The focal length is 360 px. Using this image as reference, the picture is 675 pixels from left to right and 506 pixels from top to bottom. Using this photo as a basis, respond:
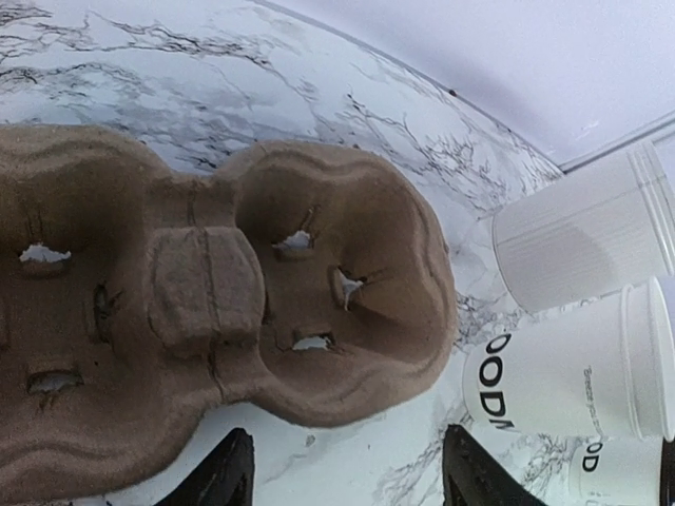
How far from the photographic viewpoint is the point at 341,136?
214 millimetres

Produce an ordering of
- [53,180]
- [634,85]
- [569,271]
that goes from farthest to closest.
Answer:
1. [634,85]
2. [569,271]
3. [53,180]

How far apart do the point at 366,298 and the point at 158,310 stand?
0.333 ft

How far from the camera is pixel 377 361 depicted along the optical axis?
0.129 m

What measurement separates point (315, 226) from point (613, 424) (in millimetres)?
175

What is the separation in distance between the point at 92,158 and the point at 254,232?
0.247 feet

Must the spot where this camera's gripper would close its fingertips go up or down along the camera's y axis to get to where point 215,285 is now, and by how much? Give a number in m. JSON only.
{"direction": "up", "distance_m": 0.046}

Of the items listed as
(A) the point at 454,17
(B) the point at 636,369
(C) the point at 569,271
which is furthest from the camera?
(A) the point at 454,17

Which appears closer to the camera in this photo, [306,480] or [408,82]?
[306,480]

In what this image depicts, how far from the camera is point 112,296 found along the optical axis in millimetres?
105

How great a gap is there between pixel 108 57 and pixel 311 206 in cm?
13.8

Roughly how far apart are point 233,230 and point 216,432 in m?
0.082

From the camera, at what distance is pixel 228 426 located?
0.128 meters

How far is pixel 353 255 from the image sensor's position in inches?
6.78

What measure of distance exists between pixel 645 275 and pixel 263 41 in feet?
1.049

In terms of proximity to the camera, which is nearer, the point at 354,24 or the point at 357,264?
the point at 357,264

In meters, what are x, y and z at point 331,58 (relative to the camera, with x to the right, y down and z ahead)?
(-0.009, -0.150, 0.236)

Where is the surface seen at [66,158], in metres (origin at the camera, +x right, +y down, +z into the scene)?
(-0.082, -0.030, 0.080)

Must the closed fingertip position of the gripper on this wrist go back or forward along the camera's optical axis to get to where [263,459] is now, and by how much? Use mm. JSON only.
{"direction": "forward", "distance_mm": 38}

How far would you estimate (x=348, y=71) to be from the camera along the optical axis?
0.798 feet

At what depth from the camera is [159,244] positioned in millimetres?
91

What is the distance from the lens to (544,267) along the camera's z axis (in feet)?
0.816

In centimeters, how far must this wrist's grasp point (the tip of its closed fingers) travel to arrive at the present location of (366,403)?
2.2

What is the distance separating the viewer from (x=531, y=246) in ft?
0.841

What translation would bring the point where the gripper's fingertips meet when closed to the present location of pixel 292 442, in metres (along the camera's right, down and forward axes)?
(-0.023, 0.026, 0.048)

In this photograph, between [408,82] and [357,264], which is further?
[408,82]

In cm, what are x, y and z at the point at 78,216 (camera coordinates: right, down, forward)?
(-8.8, -1.4, 9.5)
